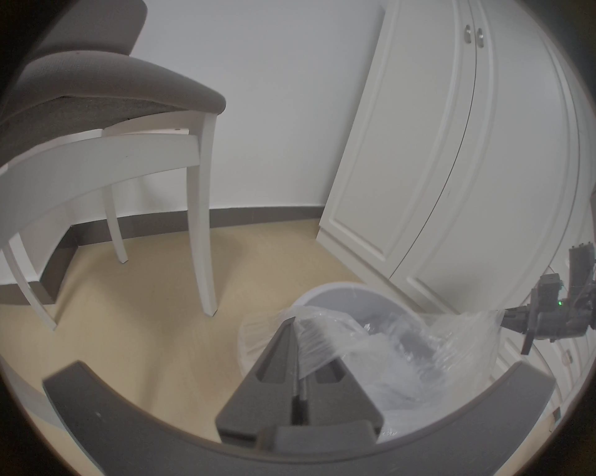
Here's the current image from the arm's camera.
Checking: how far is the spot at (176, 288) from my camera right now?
I'd say 14.6 inches.
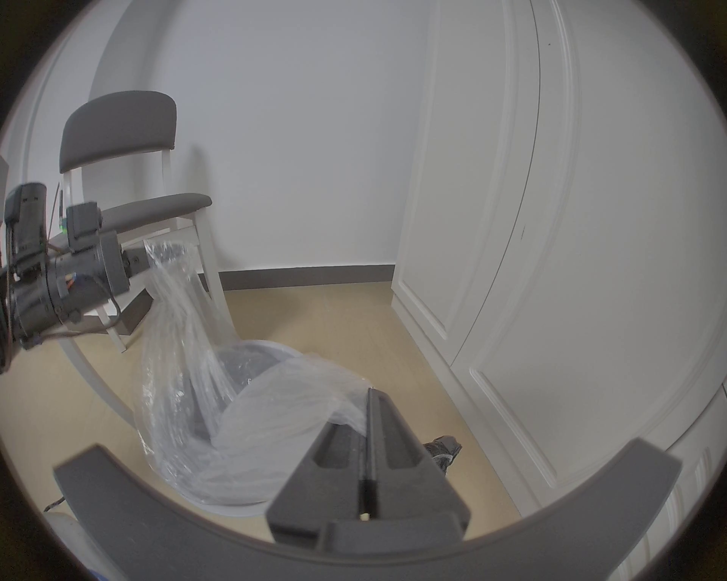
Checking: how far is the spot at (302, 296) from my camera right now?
I'd say 31.8 inches.
